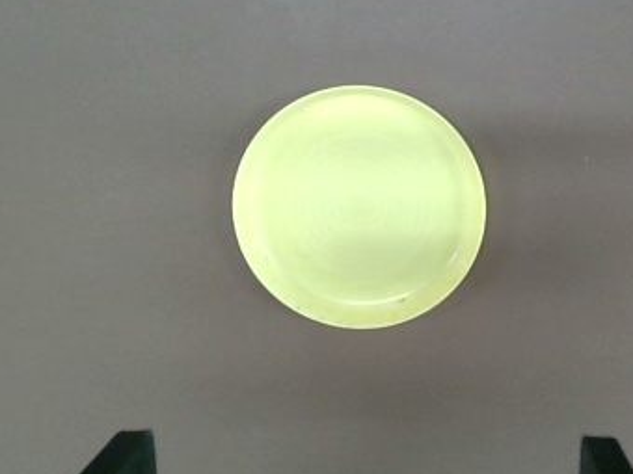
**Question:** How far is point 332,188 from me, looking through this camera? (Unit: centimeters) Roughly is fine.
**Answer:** 53 cm.

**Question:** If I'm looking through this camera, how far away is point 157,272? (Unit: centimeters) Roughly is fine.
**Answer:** 57 cm.

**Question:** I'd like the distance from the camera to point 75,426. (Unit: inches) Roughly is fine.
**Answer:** 25 in.

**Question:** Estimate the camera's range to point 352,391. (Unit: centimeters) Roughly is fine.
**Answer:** 58 cm.

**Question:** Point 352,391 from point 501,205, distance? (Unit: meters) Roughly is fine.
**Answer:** 0.19 m.

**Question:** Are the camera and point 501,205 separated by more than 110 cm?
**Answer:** No.

